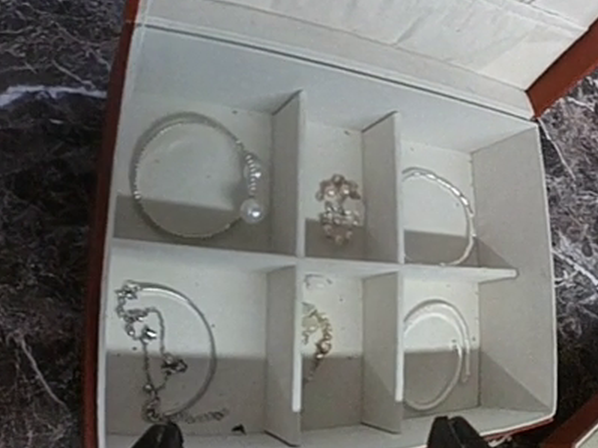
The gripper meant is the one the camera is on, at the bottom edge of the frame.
**I need the approach-axis distance from the fingertips to the jewelry located at column 251, row 209.**
around 5.9 in

**Sideways distance, fingertips to the jewelry located at column 251, row 209?**
left 1.0 in

